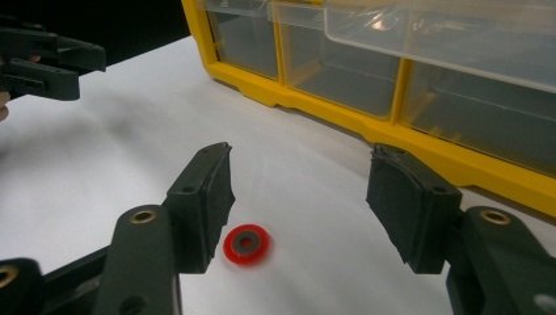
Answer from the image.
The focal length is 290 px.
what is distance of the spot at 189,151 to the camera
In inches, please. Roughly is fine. It's about 11 in away.
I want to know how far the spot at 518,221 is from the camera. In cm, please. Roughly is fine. 7 cm from the camera.
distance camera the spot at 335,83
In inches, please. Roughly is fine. The camera is 10 in from the spot at 335,83.
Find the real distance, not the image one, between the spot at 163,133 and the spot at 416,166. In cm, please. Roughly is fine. Looks like 27 cm.
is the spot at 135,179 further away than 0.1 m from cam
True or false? True
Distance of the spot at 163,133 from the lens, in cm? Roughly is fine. About 30 cm from the camera.
